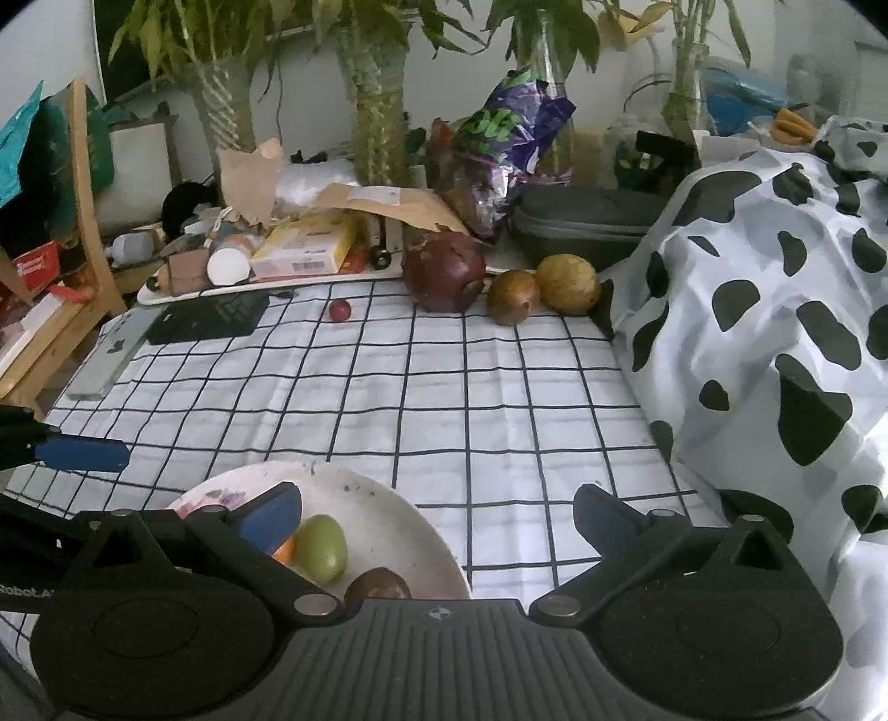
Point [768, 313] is 7 cm above the tabletop.
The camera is 22 cm above the tabletop.
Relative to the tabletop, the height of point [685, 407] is 2 cm.
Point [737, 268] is 9 cm above the tabletop.
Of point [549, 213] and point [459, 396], point [549, 213] is higher.
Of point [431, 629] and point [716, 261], point [431, 629] is higher.
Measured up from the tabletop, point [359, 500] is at 2 cm.
